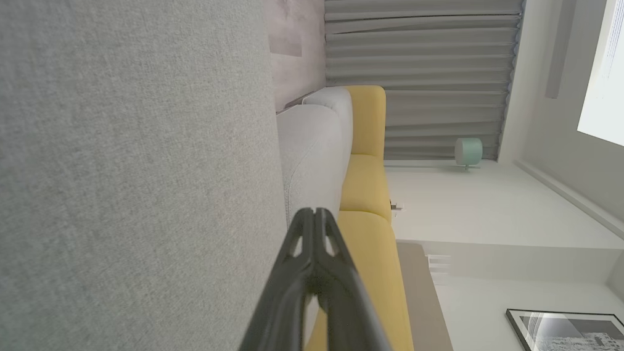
### am i right that point 314,185 is further from camera than point 0,33
Options: No | Yes
Yes

### Which has the larger depth value, point 552,183 or point 538,303?
Options: point 552,183 | point 538,303
point 552,183

### What depth does the camera see point 579,82 at?
Options: 28.8 ft | 8.5 ft | 15.7 ft | 4.6 ft
8.5 ft

### Depth to point 409,101, please.
Options: 11.5 ft | 5.9 ft
11.5 ft

### Compute the depth of point 581,264 in camera coordinates.
Options: 10.8 ft | 3.4 ft | 6.0 ft | 19.4 ft
6.0 ft

